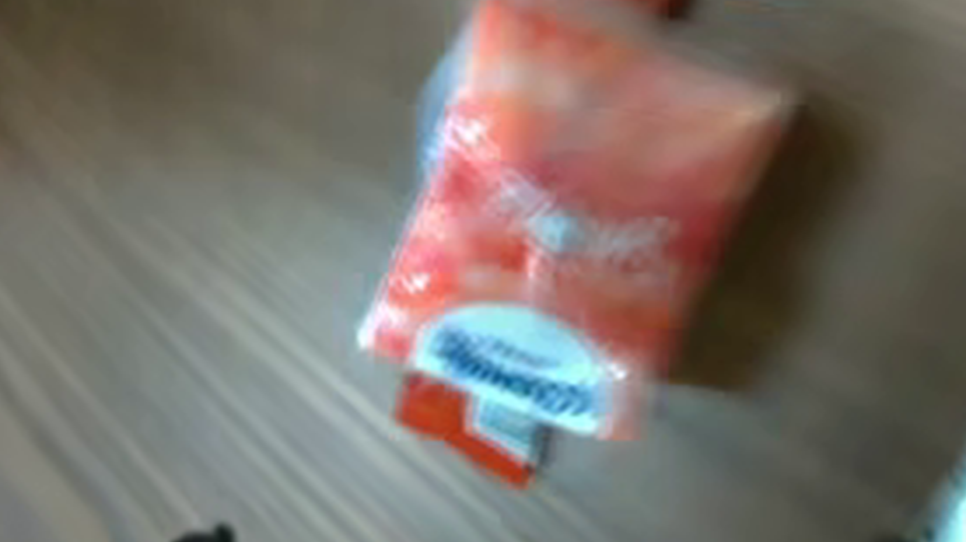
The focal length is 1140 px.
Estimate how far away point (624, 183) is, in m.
0.19
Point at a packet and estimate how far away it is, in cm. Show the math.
Location: (607, 138)
Opposite edges: (431, 172), (692, 299)
Size in the image = sqrt((692 - 431)^2 + (299 - 172)^2) = 290 px
Real size ≈ 5.0 cm
Distance = focal length * real size / size in the image = 1140 * 5.0 / 290 = 19.7 cm
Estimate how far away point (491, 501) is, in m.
0.26
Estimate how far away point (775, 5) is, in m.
0.20
